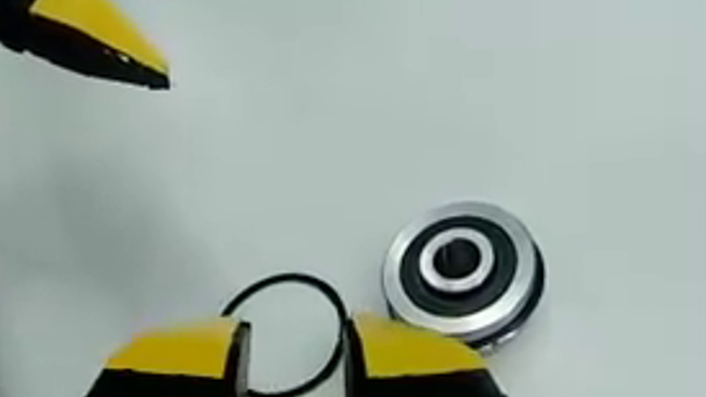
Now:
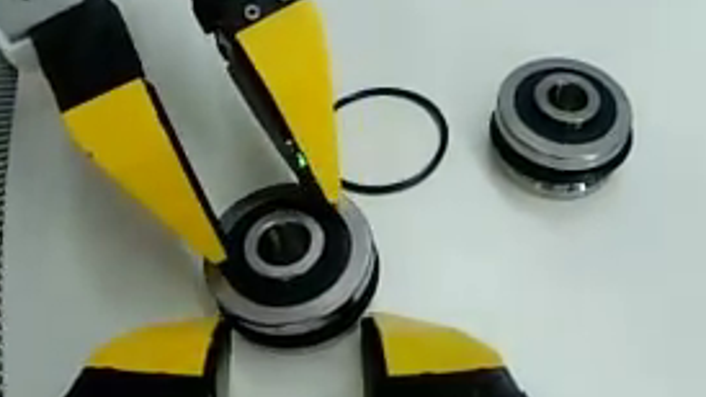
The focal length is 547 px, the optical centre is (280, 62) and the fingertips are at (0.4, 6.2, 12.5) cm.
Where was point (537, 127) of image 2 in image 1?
[431, 303]
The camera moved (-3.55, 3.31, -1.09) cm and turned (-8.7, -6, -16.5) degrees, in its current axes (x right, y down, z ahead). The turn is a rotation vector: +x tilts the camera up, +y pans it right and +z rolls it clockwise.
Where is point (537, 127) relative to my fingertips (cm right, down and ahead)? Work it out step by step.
Same point in image 1: (431, 303)
Lens distortion: too large to triangulate
Depth by eye ≈ 13.9 cm
Right of the camera ≈ 7.1 cm
Down from the camera ≈ 1.8 cm
Offset = (right, down, depth) − fingertips = (7.1, 1.8, 13.9) − (0.4, 6.2, 12.5) = (6.7, -4.4, 1.4) cm
Between the fingers? no
